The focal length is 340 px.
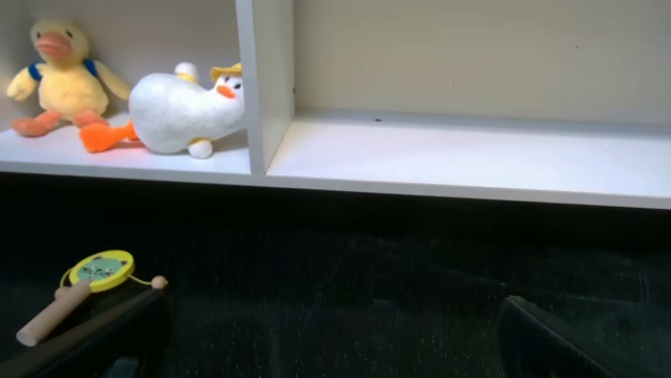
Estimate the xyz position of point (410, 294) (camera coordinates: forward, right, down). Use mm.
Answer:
(312, 70, 93)

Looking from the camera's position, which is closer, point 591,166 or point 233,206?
point 591,166

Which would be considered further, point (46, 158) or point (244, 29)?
point (46, 158)

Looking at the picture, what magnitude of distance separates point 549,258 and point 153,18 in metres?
0.519

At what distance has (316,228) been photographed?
0.395m

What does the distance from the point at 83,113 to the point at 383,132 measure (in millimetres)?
346

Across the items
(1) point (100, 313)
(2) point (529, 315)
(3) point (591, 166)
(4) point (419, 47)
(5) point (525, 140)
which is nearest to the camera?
(2) point (529, 315)

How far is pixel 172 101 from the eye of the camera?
12.27 inches

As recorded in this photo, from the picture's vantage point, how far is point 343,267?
341 mm

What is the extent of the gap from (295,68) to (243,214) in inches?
7.87

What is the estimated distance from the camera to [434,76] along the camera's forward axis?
0.446m

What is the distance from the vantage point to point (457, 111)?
468mm

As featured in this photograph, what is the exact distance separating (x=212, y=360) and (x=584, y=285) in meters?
0.338

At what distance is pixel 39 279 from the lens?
1.045ft

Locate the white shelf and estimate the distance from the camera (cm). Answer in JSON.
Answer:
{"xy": [440, 158], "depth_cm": 35.4}

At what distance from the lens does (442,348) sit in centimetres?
26.5

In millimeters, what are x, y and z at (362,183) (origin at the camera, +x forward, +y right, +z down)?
(309, 26, -8)

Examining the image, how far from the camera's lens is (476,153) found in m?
0.364
